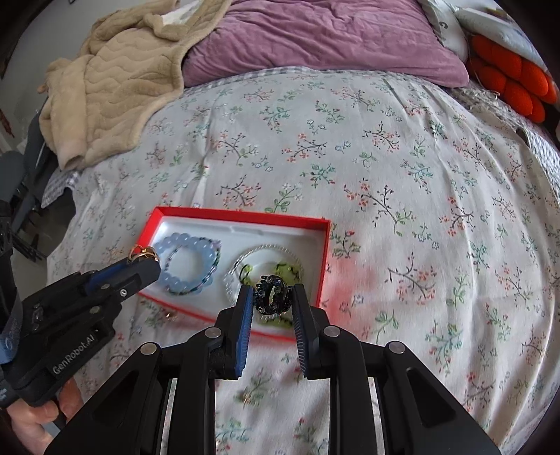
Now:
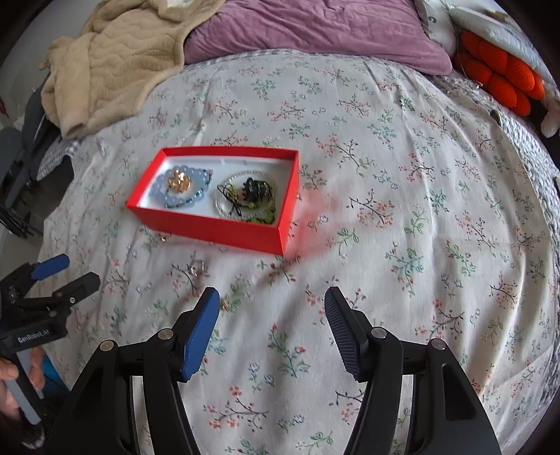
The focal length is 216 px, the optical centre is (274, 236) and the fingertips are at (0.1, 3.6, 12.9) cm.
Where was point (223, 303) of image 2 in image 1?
[244, 396]
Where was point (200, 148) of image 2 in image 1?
[203, 210]
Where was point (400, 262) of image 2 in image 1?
[440, 342]
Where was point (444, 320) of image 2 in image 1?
[475, 392]
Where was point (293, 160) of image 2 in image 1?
[322, 232]
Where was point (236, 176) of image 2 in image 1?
[250, 252]
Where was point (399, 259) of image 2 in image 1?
[439, 338]
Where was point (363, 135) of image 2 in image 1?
[397, 177]
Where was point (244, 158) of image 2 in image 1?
[259, 226]
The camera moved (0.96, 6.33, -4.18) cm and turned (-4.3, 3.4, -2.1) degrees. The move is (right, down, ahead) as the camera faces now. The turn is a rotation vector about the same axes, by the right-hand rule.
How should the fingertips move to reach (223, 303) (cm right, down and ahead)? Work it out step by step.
Same point in image 1: (244, 396)
Lens distortion: too large to triangulate
Depth by eye ≈ 20.1 cm
Right of the camera ≈ -4.9 cm
Down from the camera ≈ 6.5 cm
From the fingertips = (right, down, depth) - fingertips = (-4.9, 6.5, 20.1) - (0.1, 3.6, 12.9) = (-5.0, 2.9, 7.2) cm
Between the fingers? no
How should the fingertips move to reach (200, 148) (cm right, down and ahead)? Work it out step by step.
Same point in image 1: (203, 210)
Lens distortion: too large to triangulate
Depth by eye ≈ 22.8 cm
Right of the camera ≈ -8.7 cm
Down from the camera ≈ -10.4 cm
From the fingertips = (right, down, depth) - fingertips = (-8.7, -10.4, 22.8) - (0.1, 3.6, 12.9) = (-8.8, -14.0, 9.9) cm
Between the fingers? no
